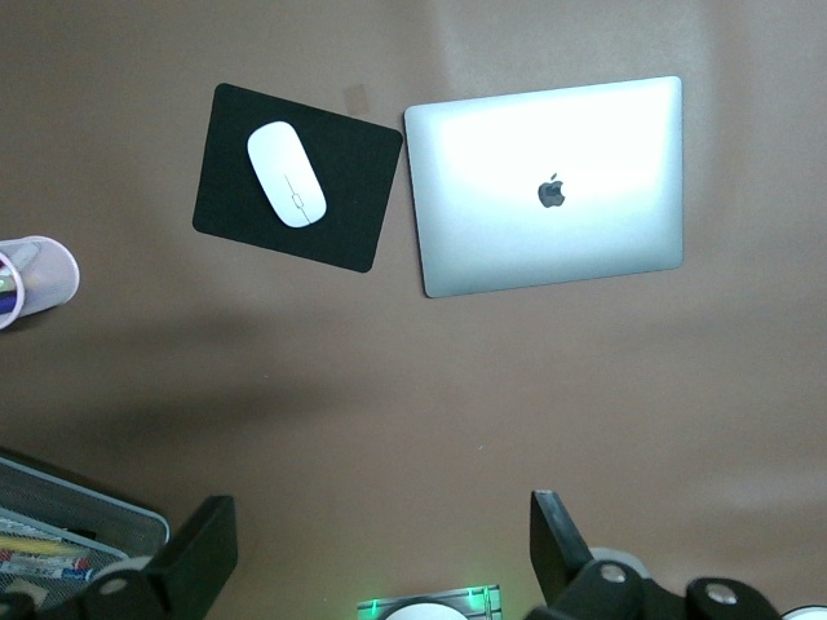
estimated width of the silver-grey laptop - 20.9 cm
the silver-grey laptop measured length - 30.1 cm
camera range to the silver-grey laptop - 55.8 cm
